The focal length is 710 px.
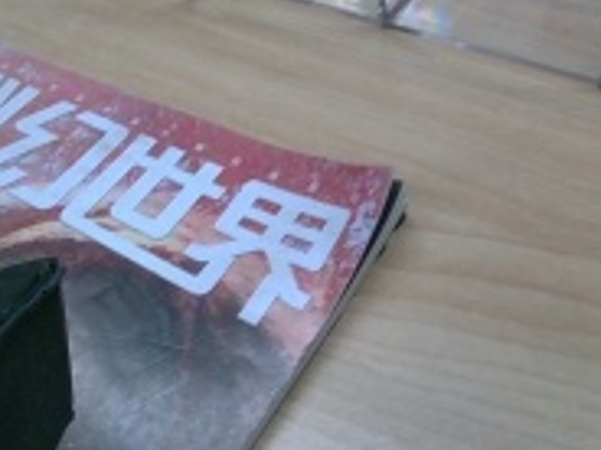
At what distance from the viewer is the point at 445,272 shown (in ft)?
0.633

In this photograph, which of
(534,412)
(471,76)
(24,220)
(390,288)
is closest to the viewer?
(534,412)

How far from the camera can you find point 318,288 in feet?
0.605

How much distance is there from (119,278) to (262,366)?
5.1cm

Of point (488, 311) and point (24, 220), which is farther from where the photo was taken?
point (24, 220)

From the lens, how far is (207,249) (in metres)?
0.199

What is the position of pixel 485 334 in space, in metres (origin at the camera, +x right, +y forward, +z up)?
(0.047, 0.180, -0.028)

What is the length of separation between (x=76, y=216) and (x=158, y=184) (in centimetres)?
2.6

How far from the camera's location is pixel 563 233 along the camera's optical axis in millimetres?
195

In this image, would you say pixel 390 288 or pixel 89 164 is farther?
pixel 89 164

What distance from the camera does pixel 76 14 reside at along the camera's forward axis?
0.954 ft

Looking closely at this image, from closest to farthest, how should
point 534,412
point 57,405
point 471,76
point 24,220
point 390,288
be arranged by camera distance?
point 57,405, point 534,412, point 390,288, point 24,220, point 471,76

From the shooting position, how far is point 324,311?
18.0 cm

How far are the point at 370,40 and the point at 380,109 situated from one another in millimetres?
36

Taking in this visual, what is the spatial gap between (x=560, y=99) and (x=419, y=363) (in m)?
0.102

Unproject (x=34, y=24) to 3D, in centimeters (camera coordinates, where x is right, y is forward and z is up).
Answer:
(-10.9, 29.1, 8.2)

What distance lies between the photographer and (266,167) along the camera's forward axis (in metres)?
0.214

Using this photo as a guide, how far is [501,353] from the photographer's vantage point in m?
0.176

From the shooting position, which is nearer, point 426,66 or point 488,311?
point 488,311

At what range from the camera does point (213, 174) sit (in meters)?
0.217

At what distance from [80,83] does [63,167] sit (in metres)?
0.043

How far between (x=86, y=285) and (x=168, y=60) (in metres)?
0.104

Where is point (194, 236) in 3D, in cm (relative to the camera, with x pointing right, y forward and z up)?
(-3.0, 20.3, -0.3)
